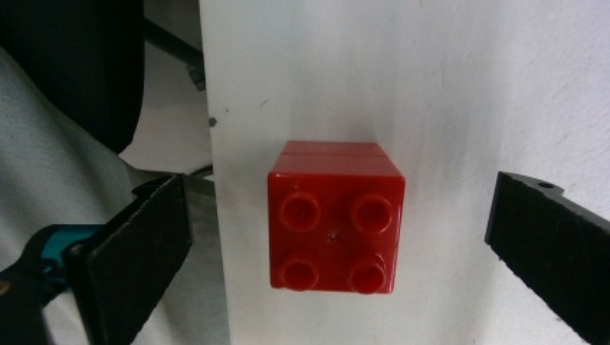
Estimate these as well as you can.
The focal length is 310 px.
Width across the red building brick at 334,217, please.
3.0 cm
